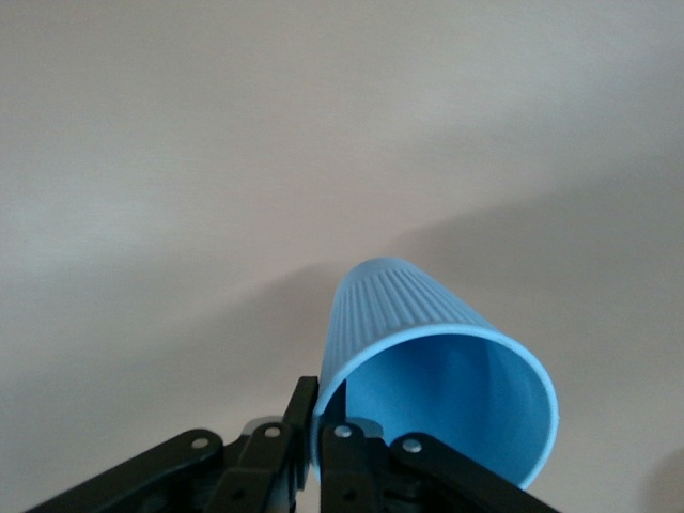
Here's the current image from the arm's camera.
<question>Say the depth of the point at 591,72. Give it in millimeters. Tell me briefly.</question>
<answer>About 312 mm.</answer>
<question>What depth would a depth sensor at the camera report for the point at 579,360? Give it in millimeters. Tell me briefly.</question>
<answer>Approximately 357 mm.</answer>
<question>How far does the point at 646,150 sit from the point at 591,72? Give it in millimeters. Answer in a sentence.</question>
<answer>That's roughly 77 mm.</answer>
